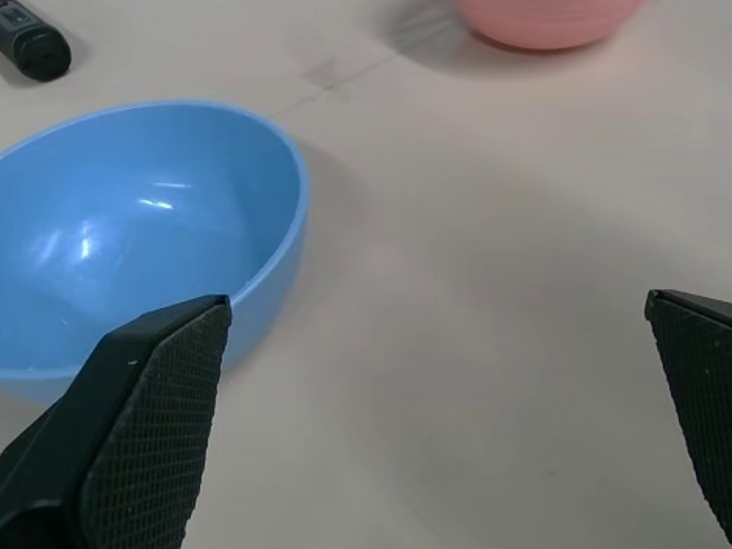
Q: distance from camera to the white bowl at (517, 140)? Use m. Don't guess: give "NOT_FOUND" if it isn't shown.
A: NOT_FOUND
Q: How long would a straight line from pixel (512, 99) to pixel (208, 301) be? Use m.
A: Measured point to point, pixel (512, 99) and pixel (208, 301) are 0.282 m apart.
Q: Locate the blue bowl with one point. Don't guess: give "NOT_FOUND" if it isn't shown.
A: (102, 240)
